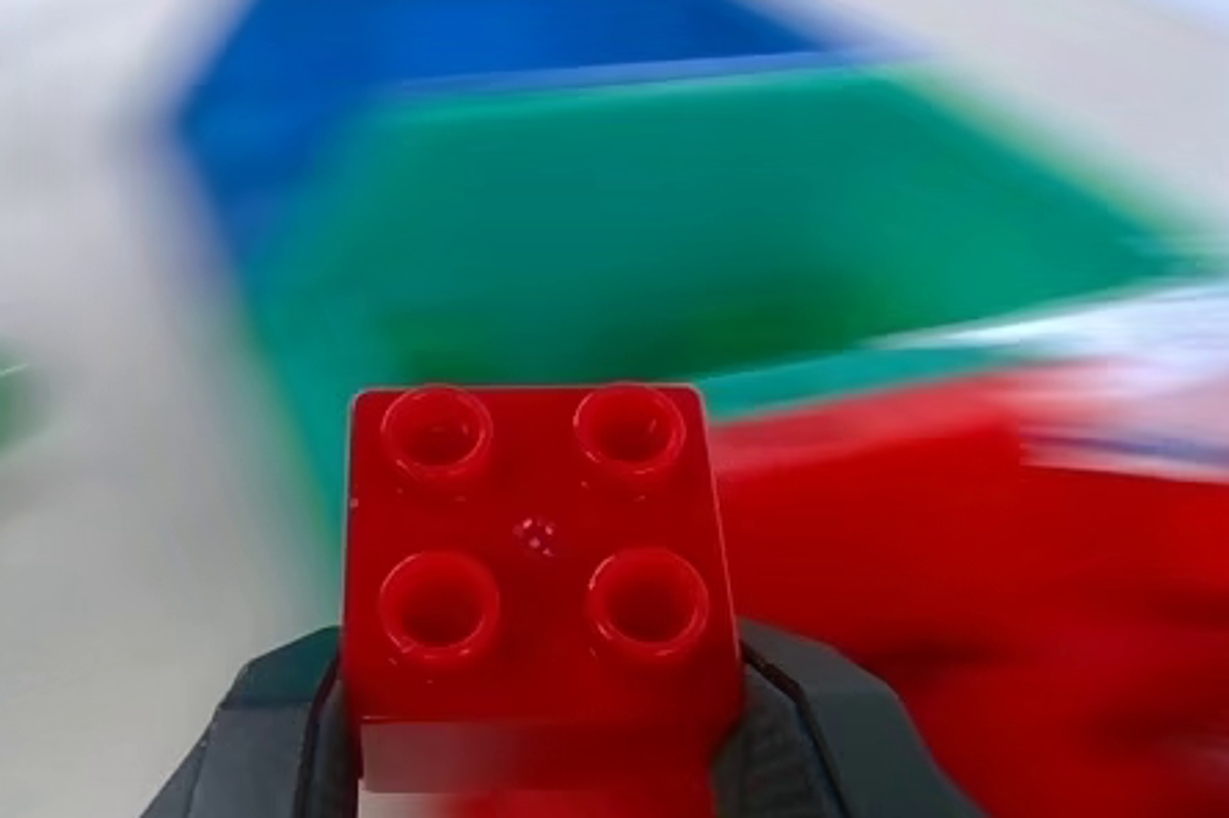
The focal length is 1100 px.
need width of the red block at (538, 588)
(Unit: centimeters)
roughly 3.1cm
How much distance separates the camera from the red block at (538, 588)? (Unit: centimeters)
Close to 8.9cm.
